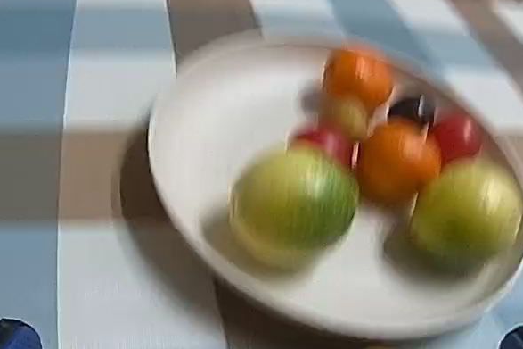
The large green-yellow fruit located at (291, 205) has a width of 60 millimetres.
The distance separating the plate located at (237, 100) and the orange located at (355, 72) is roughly 81 millimetres.
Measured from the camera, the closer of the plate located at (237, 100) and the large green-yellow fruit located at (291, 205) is the large green-yellow fruit.
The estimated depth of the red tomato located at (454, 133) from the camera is 345 millimetres.
